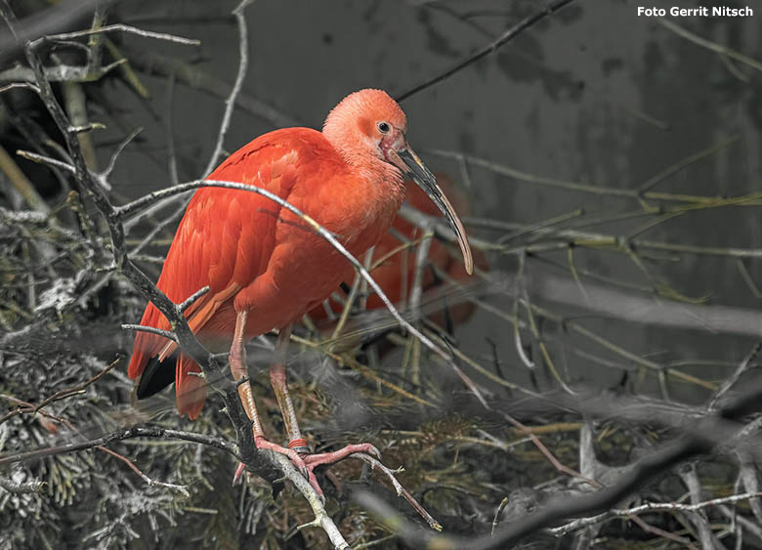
1. Estimate the camera's range to the scarlet ibis at [281, 250].
A. 11.9 feet B. 7.0 feet C. 4.1 feet D. 20.3 feet
C
2. How big is the depth gap between the spot at pixel [39, 383] and the spot at pixel [393, 180]?
A. 1.3 feet B. 0.8 feet C. 0.4 feet D. 0.3 feet
A
3. The spot at pixel [318, 155] or the spot at pixel [11, 229]: which one is nearer the camera?
A. the spot at pixel [11, 229] B. the spot at pixel [318, 155]
B
4. Using depth, how far is the spot at pixel [39, 383] from the scarlet ibis at [281, 250]?
A. 3.6 feet B. 2.4 feet C. 1.6 feet
C
